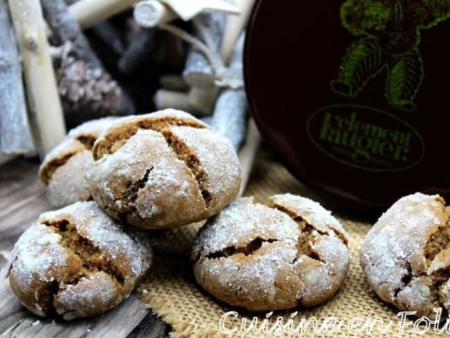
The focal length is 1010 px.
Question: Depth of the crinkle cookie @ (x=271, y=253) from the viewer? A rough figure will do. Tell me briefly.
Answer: Maybe 12 inches.

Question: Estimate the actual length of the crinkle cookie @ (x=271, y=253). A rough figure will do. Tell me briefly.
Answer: About 2 inches, I think.

